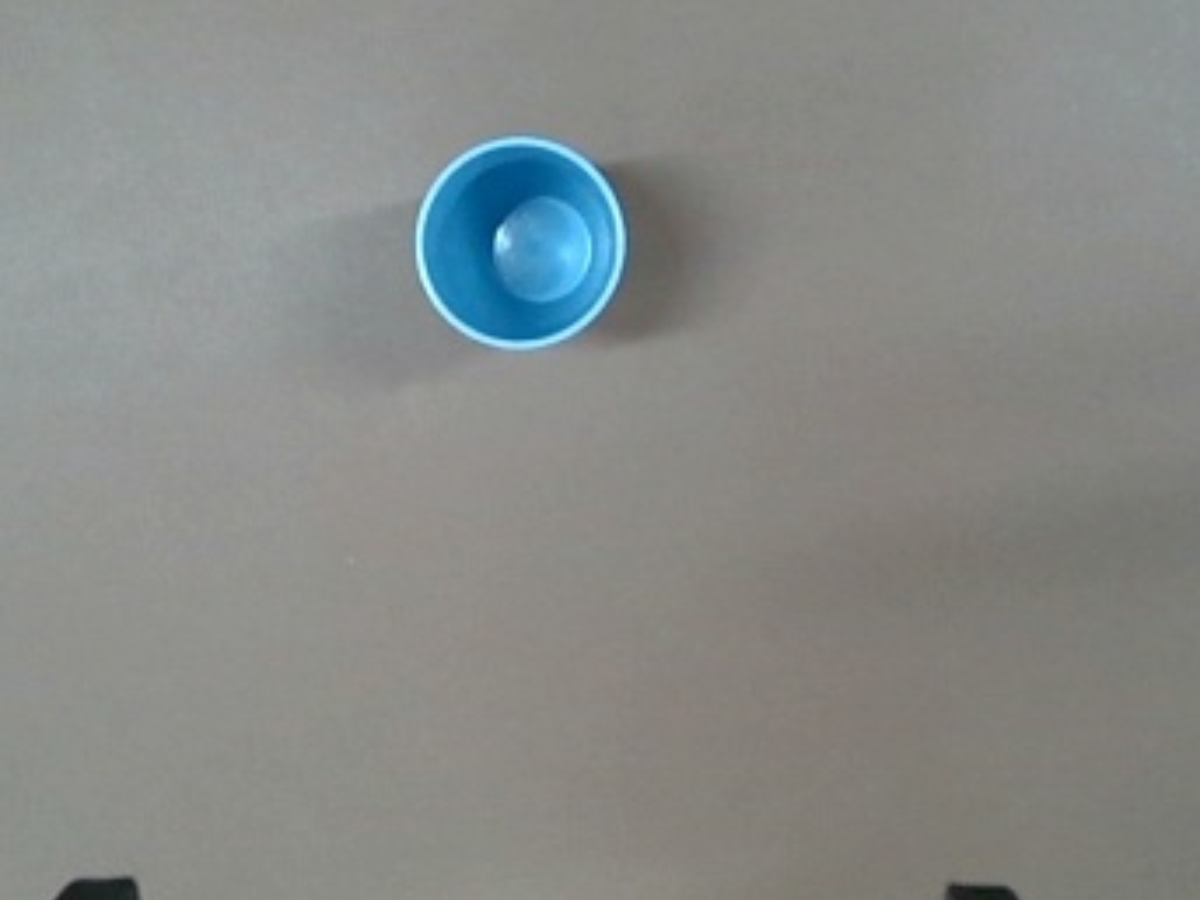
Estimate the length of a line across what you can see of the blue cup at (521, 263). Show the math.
True size ~ 8.2 cm
Edges: (521, 138), (521, 348)
Apparent size = 348 - 138 = 210 px
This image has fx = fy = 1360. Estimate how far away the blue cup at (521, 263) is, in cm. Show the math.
Depth = focal length * true size / apparent size = 1360 * 8.2 / 210 = 53.1 cm
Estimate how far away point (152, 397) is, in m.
0.612
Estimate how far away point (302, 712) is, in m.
0.630
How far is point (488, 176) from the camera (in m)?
0.538
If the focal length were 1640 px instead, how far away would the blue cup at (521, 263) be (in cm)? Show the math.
Depth = focal length * true size / apparent size = 1640 * 8.2 / 210 = 64.0 cm
